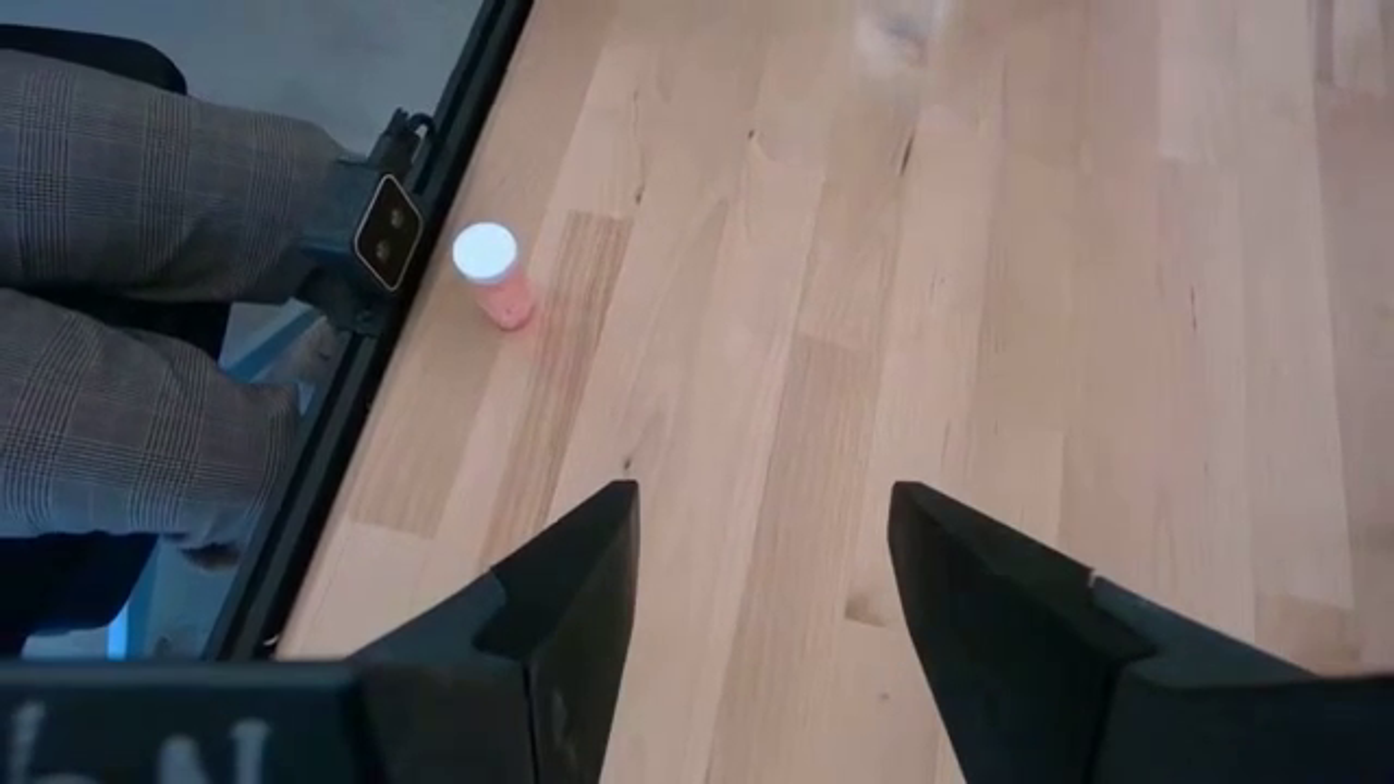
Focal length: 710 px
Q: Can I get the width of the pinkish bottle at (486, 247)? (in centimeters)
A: 2.3 centimeters
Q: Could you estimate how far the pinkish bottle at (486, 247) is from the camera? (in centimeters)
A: 29.6 centimeters
